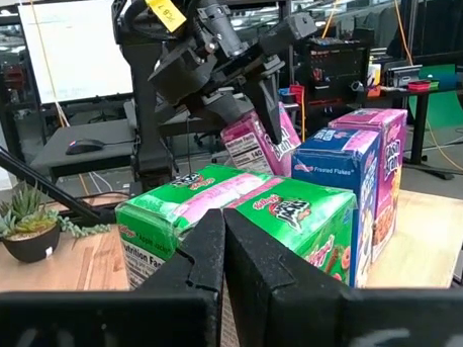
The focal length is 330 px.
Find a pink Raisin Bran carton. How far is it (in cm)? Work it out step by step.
Position in the image: (261, 156)
Opposite edges: (233, 160), (294, 131)
Apparent size = √((294 − 233)² + (160 − 131)²) = 68 px
Real size ≈ 7.0 cm
Depth = focal length × real size ÷ apparent size = 330 × 7.0 ÷ 68 = 34.0 cm
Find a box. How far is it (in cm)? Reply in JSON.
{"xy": [335, 161], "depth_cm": 19.3}
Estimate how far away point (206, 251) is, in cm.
7.3
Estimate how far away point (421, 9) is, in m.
4.074
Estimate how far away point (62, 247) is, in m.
0.652
